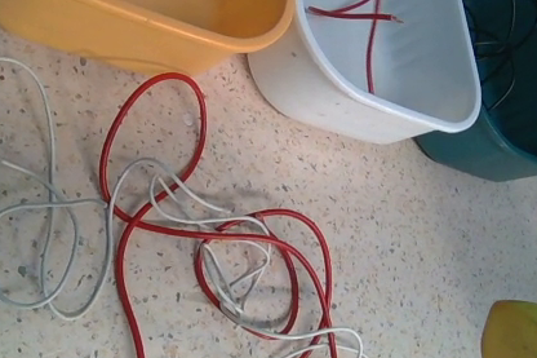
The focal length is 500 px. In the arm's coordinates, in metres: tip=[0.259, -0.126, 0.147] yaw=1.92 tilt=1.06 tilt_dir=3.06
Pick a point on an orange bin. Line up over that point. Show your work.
Orange bin: at (137, 26)
Going straight down, the gripper lands at: (25, 350)
Error right in the image: about 0.007 m
Error up in the image: about 0.121 m
Image right, in the arm's axes = (cos(yaw), sin(yaw)) = (cos(1.92), sin(1.92)) = (-0.342, 0.940)
Image up, in the arm's axes = (-sin(yaw), cos(yaw)) = (-0.940, -0.342)
Move = error right * image right + error up * image up = 0.007 * (-0.342, 0.940) + 0.121 * (-0.940, -0.342) = (-0.116, -0.035) m
Goal = tip + move = (0.259, -0.126) + (-0.116, -0.035) = (0.143, -0.161) m
Distance to move = sqrt((-0.116)^2 + (-0.035)^2) = 0.121 m
Lined up to begin with (within 0.02 m)? 0.121 >= 0.02, so no
